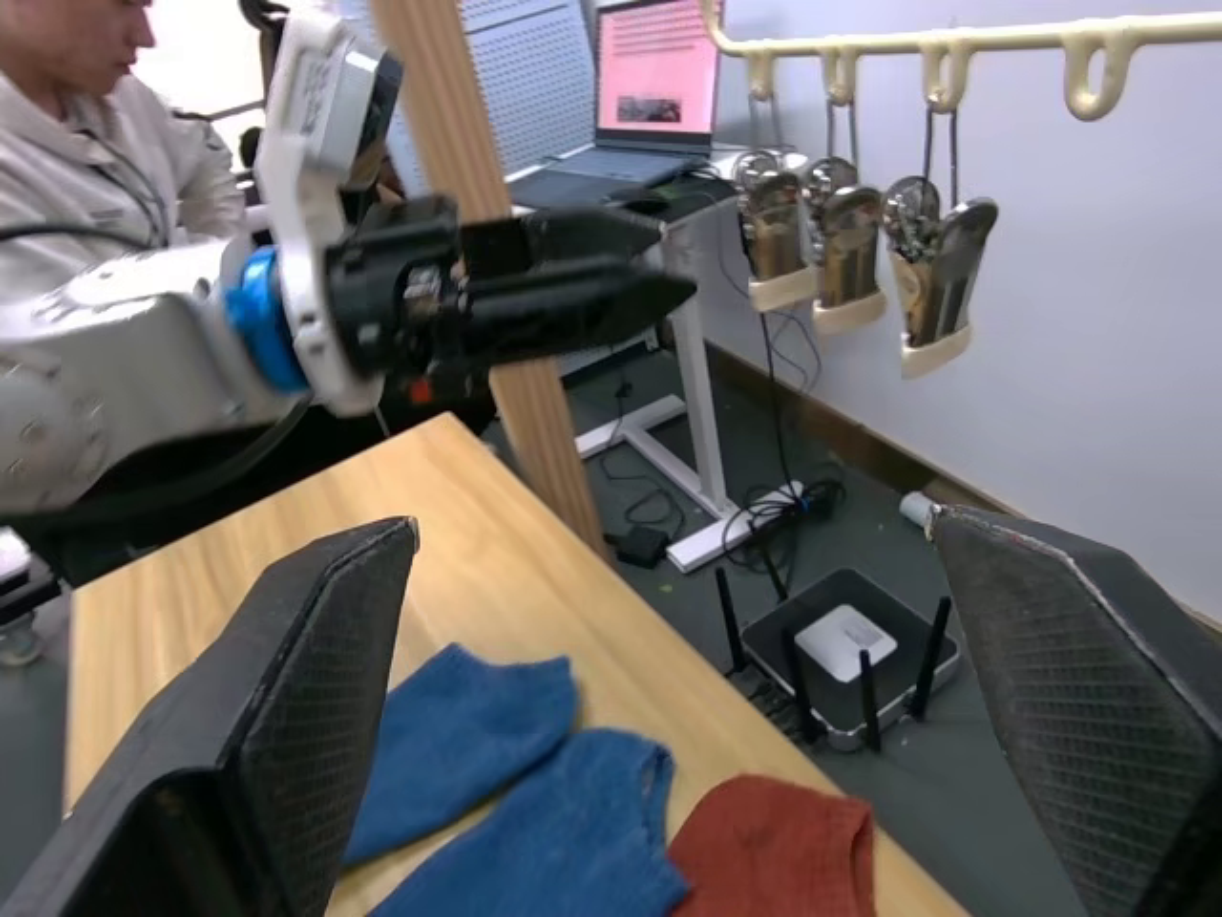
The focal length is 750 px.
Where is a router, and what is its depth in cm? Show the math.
Position in the image: (841, 640)
Edges: (734, 660), (959, 660)
Apparent size = 959 − 734 = 225 px
Actual size ≈ 29.3 cm
Distance from the camera = focal length × actual size ÷ apparent size = 750 × 29.3 ÷ 225 = 97.7 cm
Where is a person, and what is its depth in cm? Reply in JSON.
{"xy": [115, 134], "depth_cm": 88.4}
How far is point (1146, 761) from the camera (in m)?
0.065
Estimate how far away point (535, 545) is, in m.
0.446
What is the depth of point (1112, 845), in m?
0.069
